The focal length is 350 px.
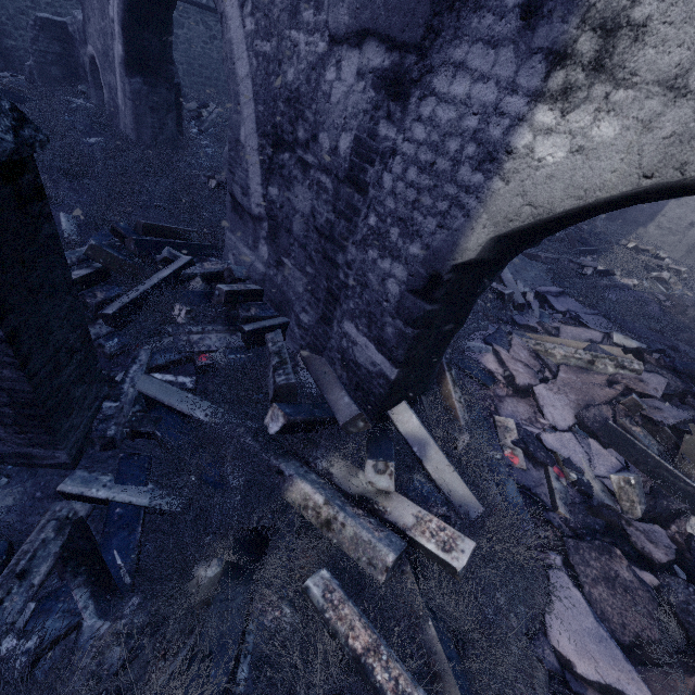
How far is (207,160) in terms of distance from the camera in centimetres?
840

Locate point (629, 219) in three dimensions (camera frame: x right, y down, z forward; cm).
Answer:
(1248, -565, 1539)

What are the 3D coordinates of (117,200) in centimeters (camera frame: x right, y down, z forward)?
(-348, -223, 527)

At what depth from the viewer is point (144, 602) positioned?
6.55ft

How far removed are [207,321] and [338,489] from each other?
96.1 inches

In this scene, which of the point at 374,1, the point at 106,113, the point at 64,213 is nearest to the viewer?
the point at 374,1

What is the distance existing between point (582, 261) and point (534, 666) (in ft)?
30.2

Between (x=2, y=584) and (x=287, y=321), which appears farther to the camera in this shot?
(x=287, y=321)

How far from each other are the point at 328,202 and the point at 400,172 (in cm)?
86

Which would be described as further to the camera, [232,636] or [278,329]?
[278,329]

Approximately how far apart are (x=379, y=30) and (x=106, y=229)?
4.32 meters

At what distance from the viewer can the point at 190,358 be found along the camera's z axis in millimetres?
3674

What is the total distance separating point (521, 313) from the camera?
6465mm

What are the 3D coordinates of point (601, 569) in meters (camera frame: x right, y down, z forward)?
(2.14, 1.88, 2.94)

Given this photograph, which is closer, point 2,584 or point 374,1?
point 2,584

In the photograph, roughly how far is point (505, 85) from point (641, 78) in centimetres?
57

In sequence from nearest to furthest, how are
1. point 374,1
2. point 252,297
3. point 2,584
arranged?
point 2,584
point 374,1
point 252,297

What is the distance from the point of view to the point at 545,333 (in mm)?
5961

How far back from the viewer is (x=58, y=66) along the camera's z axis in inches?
347

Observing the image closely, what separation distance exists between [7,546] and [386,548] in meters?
2.27

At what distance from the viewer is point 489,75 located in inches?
69.9

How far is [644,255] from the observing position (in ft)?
40.3

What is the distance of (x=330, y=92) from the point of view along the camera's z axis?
104 inches
